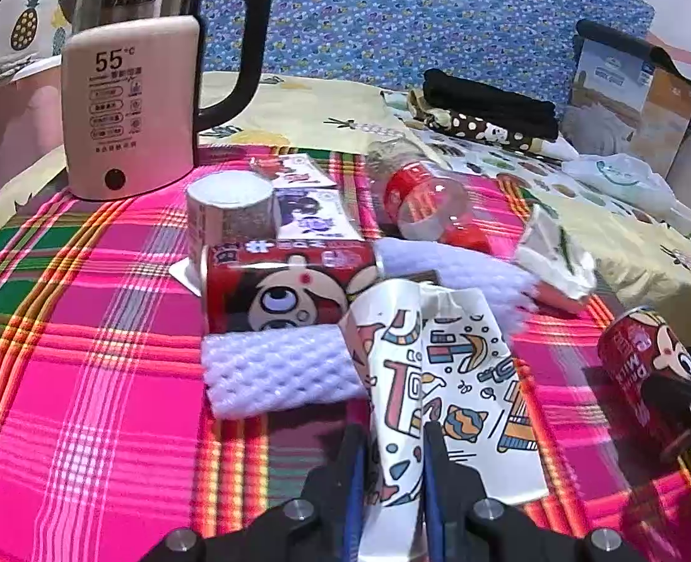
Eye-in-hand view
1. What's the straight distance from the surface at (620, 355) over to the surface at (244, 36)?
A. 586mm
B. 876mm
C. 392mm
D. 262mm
C.
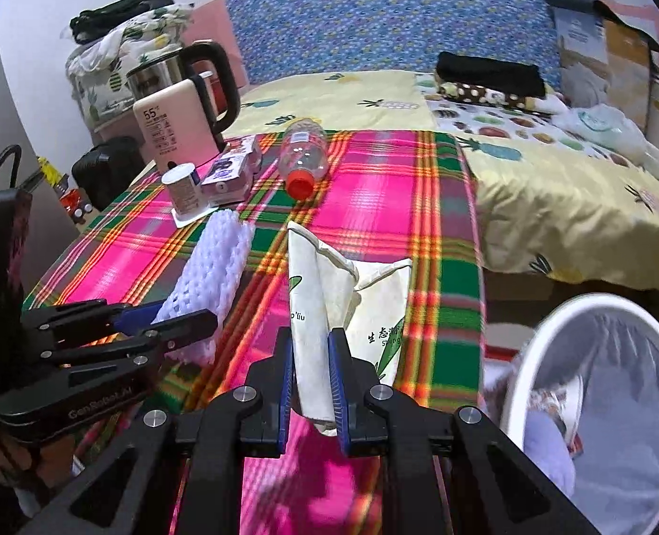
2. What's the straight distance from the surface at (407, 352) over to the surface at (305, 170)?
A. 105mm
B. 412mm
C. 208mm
C.
